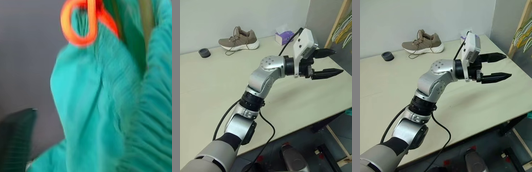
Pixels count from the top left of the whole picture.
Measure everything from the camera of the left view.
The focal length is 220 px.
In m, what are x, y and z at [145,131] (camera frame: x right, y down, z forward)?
(0.017, 0.013, 0.063)

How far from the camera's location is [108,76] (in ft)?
0.374

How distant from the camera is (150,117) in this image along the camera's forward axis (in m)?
0.064

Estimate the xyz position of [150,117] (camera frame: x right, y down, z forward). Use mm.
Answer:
(18, 9, 64)

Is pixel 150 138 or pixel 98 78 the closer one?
pixel 150 138

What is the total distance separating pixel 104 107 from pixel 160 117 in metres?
0.057

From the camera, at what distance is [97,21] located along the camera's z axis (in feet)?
0.379

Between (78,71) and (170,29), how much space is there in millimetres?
69

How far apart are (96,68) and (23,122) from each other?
0.055 metres

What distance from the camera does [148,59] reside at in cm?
7.0

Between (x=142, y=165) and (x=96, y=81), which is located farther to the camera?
(x=96, y=81)

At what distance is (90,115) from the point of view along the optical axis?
0.127 m

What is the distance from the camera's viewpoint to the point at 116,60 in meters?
0.108

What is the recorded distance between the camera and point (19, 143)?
0.076m

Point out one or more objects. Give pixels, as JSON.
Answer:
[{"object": "orange drawstring", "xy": [85, 17]}]

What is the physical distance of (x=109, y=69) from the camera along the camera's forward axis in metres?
0.113

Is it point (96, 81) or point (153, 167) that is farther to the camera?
point (96, 81)

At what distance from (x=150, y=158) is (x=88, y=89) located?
0.072 metres
